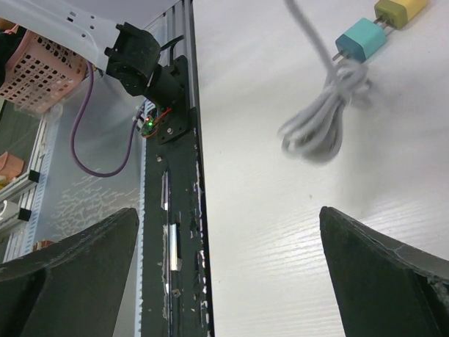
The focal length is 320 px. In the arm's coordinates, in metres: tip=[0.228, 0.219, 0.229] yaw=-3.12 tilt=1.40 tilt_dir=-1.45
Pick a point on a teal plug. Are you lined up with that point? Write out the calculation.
Teal plug: at (362, 40)
Where the gripper would land if it went straight down: (345, 281)
Offset right in the picture ~ 0.075 m
Offset up in the picture ~ 0.272 m
Picture right, in the arm's axes = (cos(yaw), sin(yaw)) = (cos(-3.12), sin(-3.12)) = (-1.000, -0.022)
Picture up, in the arm's axes = (-sin(yaw), cos(yaw)) = (0.022, -1.000)
Move = offset right * picture right + offset up * picture up = 0.075 * (-1.000, -0.022) + 0.272 * (0.022, -1.000) = (-0.069, -0.274) m
Goal = tip + move = (0.228, 0.219) + (-0.069, -0.274) = (0.159, -0.055) m
Distance to move = sqrt((-0.069)**2 + (-0.274)**2) = 0.283 m
Lined up (within 0.02 m)? 0.283 >= 0.02, so no
